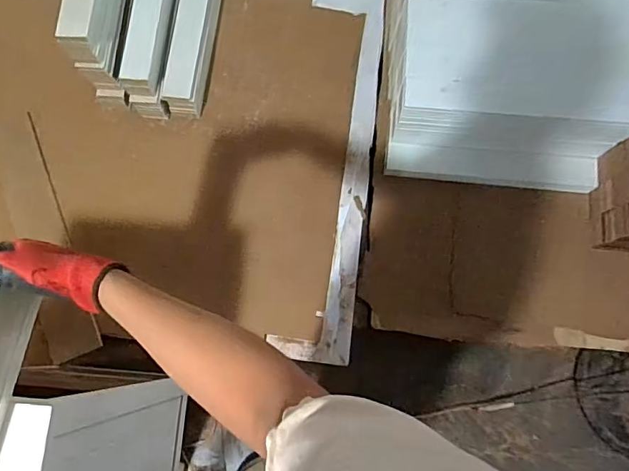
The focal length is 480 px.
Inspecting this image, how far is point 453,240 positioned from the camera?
143.7cm

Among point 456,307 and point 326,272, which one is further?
point 456,307

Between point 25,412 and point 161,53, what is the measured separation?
3.416 ft

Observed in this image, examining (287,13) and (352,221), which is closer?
(352,221)

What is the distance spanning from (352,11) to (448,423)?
4.071 feet

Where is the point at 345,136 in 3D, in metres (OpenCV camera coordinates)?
(0.087, -0.290, 1.422)

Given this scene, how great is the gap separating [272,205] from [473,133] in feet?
1.922

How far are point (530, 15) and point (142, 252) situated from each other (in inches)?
45.36

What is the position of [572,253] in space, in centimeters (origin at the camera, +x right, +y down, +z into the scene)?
(79.8, 5.7, 157.1)

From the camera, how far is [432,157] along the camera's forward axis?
1385 millimetres

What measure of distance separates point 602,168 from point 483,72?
1.307 feet

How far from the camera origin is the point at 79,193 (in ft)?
4.418

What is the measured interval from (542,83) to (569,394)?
86.3cm

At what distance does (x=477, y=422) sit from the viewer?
4.459ft

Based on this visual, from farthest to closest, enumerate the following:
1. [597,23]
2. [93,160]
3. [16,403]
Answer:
[93,160] → [597,23] → [16,403]

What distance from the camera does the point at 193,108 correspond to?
4.360ft

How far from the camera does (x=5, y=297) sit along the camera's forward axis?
489 millimetres

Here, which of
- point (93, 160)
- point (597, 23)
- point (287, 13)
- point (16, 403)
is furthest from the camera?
point (287, 13)

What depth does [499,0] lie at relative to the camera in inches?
48.40

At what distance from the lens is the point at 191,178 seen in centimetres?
139.8

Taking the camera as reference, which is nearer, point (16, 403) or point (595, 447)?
point (16, 403)

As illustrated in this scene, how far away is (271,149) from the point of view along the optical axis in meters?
1.415

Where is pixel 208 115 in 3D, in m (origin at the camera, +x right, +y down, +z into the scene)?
(-0.317, -0.354, 1.402)
